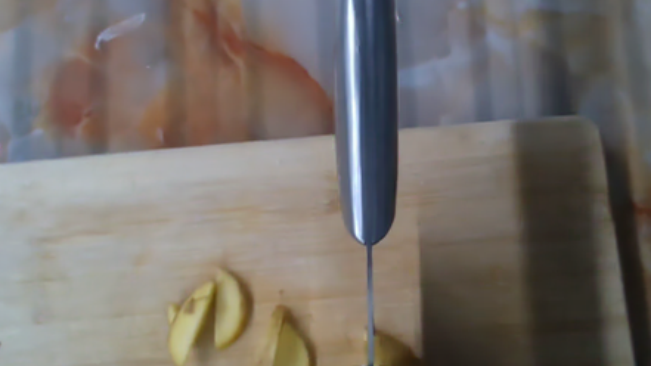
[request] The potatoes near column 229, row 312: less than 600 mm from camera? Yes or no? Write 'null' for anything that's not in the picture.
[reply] Yes.
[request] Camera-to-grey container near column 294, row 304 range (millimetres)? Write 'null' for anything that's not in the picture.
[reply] null
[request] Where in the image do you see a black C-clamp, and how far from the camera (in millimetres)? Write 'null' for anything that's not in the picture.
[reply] null
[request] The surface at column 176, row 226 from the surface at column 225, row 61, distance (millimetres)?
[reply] 93 mm.
